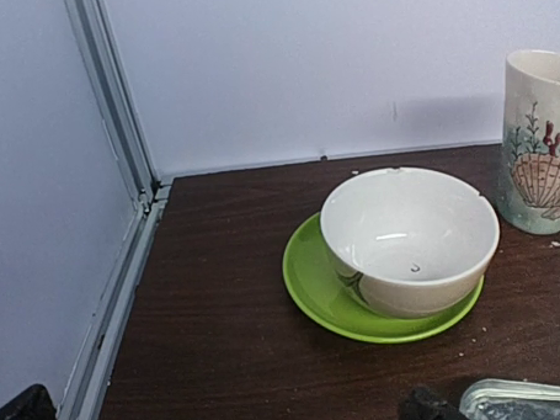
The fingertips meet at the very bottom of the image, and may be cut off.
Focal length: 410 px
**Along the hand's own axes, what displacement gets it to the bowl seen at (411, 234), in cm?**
right by 14.0cm, then down by 5.7cm, then forward by 19.3cm

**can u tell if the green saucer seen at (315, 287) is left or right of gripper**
right

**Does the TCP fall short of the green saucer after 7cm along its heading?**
yes

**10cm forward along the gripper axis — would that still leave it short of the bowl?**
yes

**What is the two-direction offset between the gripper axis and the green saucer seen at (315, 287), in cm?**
right by 6.3cm, then down by 8.8cm

